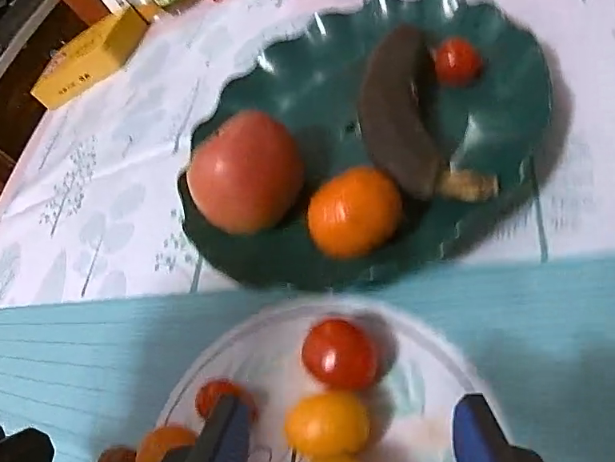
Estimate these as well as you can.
If the orange tangerine near <353, 210> got shoved away from the red-yellow apple, would it move to the right from the camera's view?
A: no
B: yes
B
Working rightmost-first in the camera view, which should be grasped before the other, the orange tangerine near <353, 210> or the red-yellow apple?
A: the red-yellow apple
B: the orange tangerine
B
Tearing strips off a print of this image starting at its top, which of the red-yellow apple or the small yellow-orange mandarin near <326, 423> is torn away first?
A: the red-yellow apple
B: the small yellow-orange mandarin
A
With scissors working up from the picture's bottom, which of the orange tangerine near <353, 210> or the small yellow-orange mandarin near <326, 423> do they reach first?
A: the orange tangerine
B: the small yellow-orange mandarin
B
